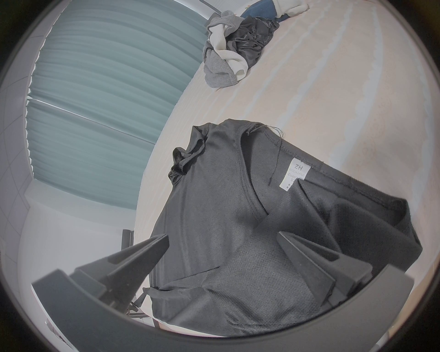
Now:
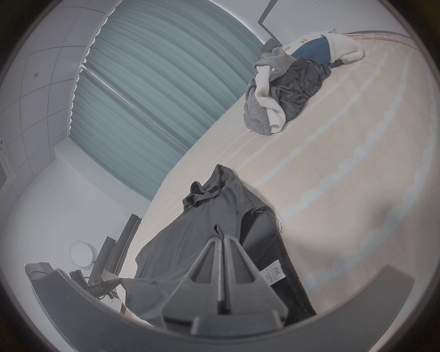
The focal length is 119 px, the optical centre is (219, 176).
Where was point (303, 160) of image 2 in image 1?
[275, 84]
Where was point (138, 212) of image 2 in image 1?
[128, 225]
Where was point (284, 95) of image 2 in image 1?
[241, 45]
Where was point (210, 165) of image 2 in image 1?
[185, 136]
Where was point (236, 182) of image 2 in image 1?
[220, 124]
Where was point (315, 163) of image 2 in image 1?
[287, 81]
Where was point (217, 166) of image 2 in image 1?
[193, 127]
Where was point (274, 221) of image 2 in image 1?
[271, 132]
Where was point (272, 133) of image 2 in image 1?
[238, 80]
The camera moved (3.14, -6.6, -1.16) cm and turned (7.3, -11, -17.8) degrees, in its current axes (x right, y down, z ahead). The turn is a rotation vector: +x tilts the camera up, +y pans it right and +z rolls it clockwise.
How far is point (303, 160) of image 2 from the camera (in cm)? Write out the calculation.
In image 1: (275, 84)
Lens distortion: too large to triangulate
Depth: about 15.0 cm
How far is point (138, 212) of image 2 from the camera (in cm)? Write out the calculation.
In image 1: (128, 225)
Lens distortion: too large to triangulate
Depth: about 211.3 cm
